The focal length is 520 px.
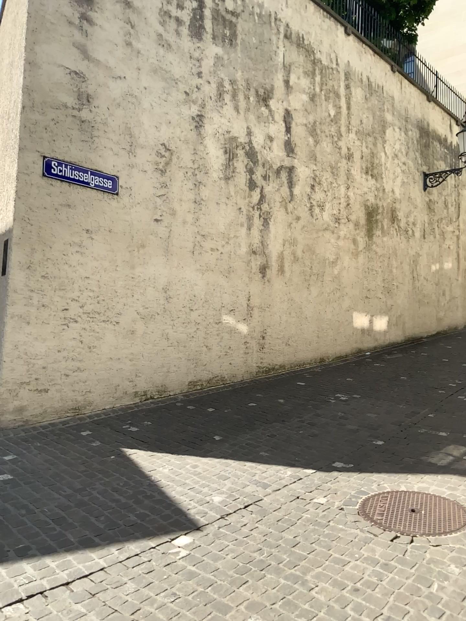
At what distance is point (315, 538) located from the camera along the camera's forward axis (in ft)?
10.3

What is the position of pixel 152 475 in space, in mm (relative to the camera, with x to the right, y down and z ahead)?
(-639, 1315, 4082)

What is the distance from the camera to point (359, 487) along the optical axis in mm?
3973

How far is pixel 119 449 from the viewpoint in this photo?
4.58m

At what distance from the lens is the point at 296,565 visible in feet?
9.29

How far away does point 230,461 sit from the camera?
179 inches

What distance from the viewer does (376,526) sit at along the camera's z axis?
330 cm

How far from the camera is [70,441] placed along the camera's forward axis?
4723 millimetres

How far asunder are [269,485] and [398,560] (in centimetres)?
129

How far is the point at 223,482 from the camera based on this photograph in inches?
159

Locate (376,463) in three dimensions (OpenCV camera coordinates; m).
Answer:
(1.23, 1.34, 4.48)

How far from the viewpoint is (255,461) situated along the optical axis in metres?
4.58

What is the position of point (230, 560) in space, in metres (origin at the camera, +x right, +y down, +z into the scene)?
(-0.02, 1.40, 2.88)

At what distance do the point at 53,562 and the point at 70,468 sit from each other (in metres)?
1.31
